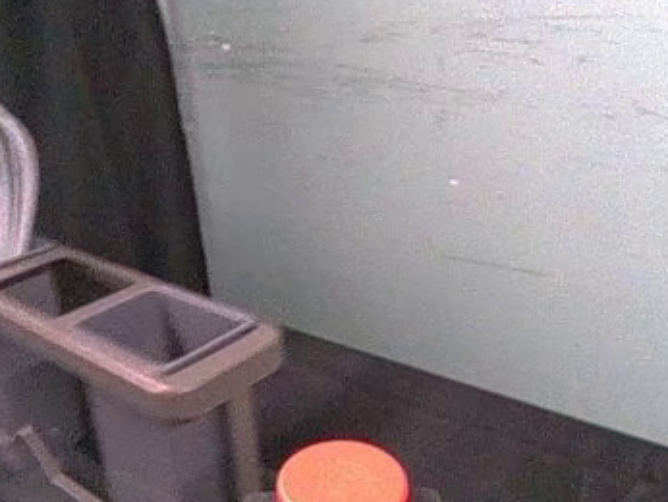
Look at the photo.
Input: Could you tell me how far apart point (516, 31) and point (56, 22) really are?
Output: around 0.565 meters
Input: Give the depth of point (516, 31) relative to the camera.
Output: around 0.741 meters
Input: How much distance separates the camera from point (16, 242)?
Output: around 0.381 meters
Input: Estimate the camera's range to point (267, 261).
Output: around 1.054 meters
Input: How far is it from point (267, 261) over to point (620, 346)?
Output: around 0.471 meters
Input: Which one's nearer, point (620, 346) or point (56, 22)?
Output: point (620, 346)
Input: Estimate the distance between the camera and point (161, 80).
Output: around 0.986 meters
